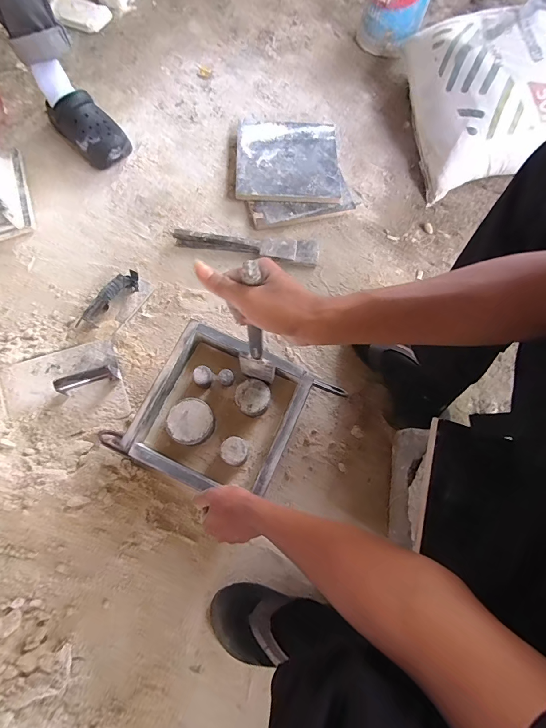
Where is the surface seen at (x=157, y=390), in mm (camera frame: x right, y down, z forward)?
(-189, 44, 565)

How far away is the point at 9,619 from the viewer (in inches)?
21.96

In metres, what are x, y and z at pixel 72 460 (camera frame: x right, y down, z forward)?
(-0.352, 0.170, 0.607)

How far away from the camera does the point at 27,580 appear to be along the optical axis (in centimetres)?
58.3

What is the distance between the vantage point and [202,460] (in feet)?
1.888

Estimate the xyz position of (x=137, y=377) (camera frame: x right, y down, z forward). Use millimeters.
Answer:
(-271, 28, 692)

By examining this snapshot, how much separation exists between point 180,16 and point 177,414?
46.81 inches

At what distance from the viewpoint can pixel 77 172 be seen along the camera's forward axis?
81.7 centimetres

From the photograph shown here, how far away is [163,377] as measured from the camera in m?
0.570

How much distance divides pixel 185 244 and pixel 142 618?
723mm

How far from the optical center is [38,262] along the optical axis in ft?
2.481

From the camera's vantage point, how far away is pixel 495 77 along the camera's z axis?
71.0 cm

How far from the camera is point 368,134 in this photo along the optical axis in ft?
2.919

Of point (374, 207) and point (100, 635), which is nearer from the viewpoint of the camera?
point (100, 635)

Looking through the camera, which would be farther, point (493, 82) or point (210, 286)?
point (493, 82)

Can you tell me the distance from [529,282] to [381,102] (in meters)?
0.895

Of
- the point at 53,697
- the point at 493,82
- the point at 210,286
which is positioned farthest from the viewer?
the point at 493,82

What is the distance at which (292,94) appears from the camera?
37.14 inches

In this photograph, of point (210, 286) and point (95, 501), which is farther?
point (95, 501)

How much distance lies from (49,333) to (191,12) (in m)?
1.044

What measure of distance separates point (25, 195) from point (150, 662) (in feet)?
3.144

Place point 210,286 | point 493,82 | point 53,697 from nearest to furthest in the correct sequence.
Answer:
point 210,286, point 53,697, point 493,82

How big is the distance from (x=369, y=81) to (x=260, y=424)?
1011mm
